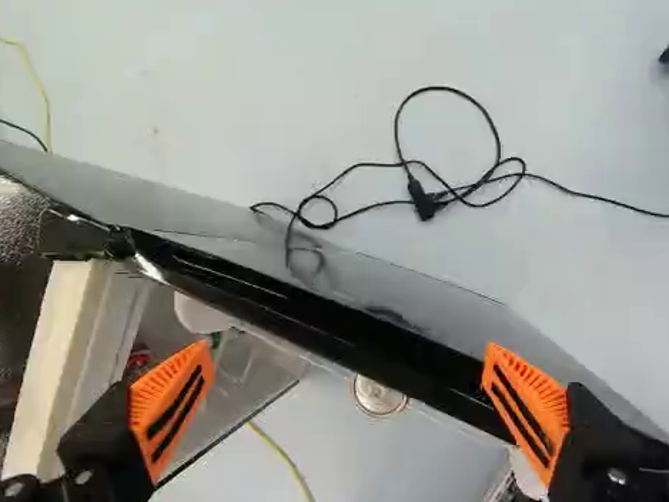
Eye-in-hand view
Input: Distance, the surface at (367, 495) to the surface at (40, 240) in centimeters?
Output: 110.2
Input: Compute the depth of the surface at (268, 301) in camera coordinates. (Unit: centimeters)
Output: 27.3
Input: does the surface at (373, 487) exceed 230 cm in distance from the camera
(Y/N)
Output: N
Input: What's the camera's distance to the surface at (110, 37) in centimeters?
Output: 145.6
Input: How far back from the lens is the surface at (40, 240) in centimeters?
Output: 33.3
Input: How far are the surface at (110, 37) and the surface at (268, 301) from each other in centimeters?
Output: 171.4
